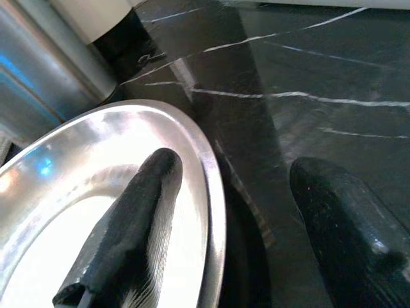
Could you estimate how far the big steel dish at pixel (96, 211) is from the camera?
Answer: 0.169 m
Could you check which is nearer to the camera, pixel (182, 54) or pixel (372, 71)?
Answer: pixel (372, 71)
I'd like the distance from the camera to pixel (33, 218).
Answer: 0.180 m
please estimate depth for pixel (21, 144)
Answer: 0.236 m
Where along the depth axis is pixel (262, 81), counting from the camera?
Answer: 0.182 m
What's the depth of pixel (61, 35) in this frame?
Answer: 0.213 m
Tell me the distance from the viewpoint to pixel (260, 112).
Answer: 0.163 m
Find the distance between the big steel dish at pixel (96, 211) and pixel (61, 35).
Answer: 0.152 m
